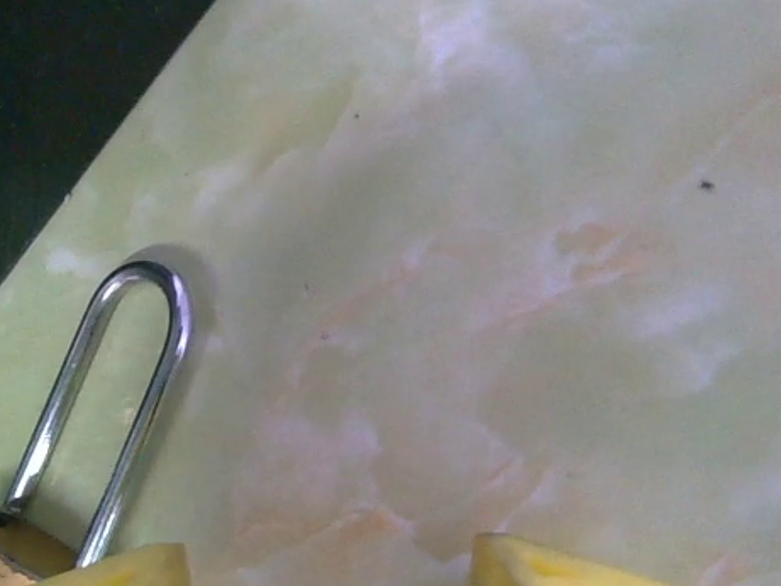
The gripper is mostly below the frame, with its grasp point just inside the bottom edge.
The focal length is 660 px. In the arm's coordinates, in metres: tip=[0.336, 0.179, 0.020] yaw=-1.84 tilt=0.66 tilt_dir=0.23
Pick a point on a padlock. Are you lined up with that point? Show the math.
Padlock: at (7, 549)
Going straight down, the gripper lands at: (352, 555)
Gap right in the image ≈ -0.058 m
Gap up in the image ≈ 0.000 m
Image right, in the arm's axes = (cos(yaw), sin(yaw)) = (cos(-1.84), sin(-1.84)) = (-0.266, -0.964)
Image up, in the arm's axes = (-sin(yaw), cos(yaw)) = (0.964, -0.266)
Move = gap right × image right + gap up × image up = -0.058 × (-0.266, -0.964) + 0.000 × (0.964, -0.266) = (0.015, 0.056) m
New position = tip + move = (0.336, 0.179) + (0.015, 0.056) = (0.351, 0.235) m
Distance to move = √(0.015² + 0.056²) = 0.058 m
Lined up (within 0.02 m)? 0.058 ≥ 0.02, so no
